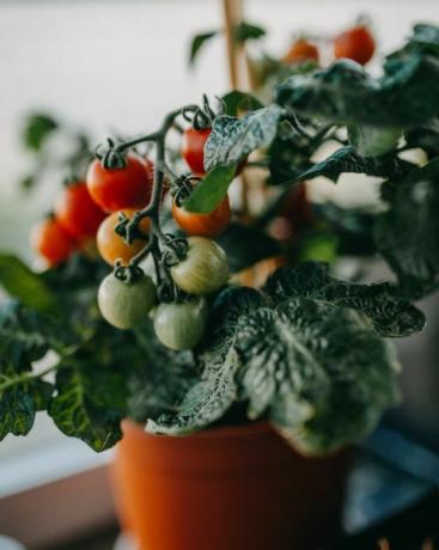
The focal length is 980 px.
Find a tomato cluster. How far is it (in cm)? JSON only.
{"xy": [140, 236], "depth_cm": 42.4}
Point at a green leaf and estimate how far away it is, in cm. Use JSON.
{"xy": [315, 373], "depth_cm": 34.7}
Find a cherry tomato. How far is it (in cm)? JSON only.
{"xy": [120, 184], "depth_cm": 42.7}
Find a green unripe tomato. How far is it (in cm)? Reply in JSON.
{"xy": [201, 267], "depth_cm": 40.2}
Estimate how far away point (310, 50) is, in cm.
54.7
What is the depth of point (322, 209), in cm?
56.1
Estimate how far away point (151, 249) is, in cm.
41.5
